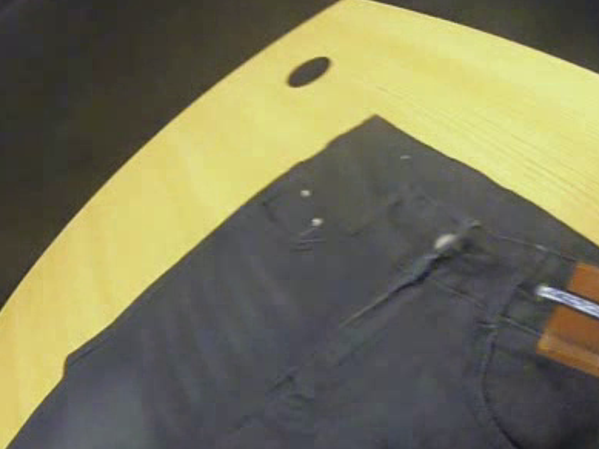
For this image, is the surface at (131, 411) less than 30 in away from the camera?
Yes.

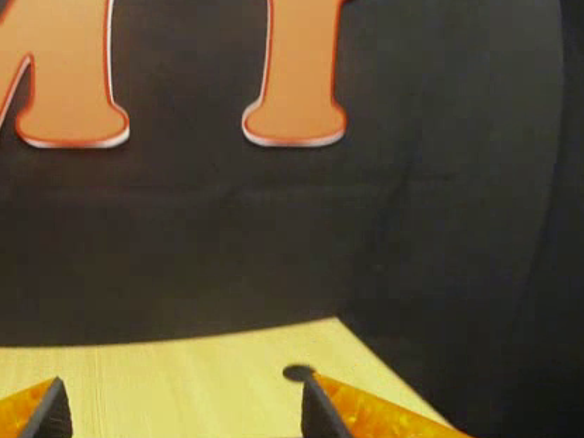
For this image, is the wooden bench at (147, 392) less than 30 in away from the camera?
Yes.

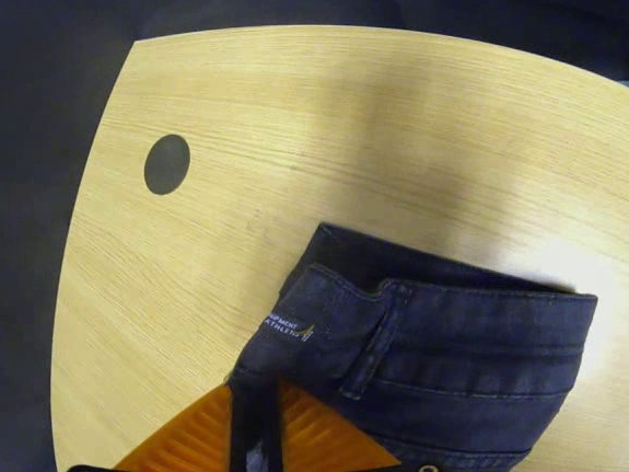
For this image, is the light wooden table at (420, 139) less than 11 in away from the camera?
Yes.

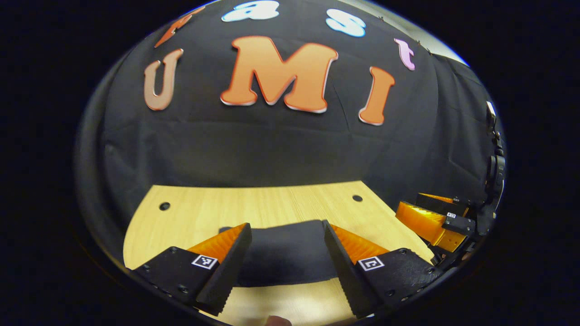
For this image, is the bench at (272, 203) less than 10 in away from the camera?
No.

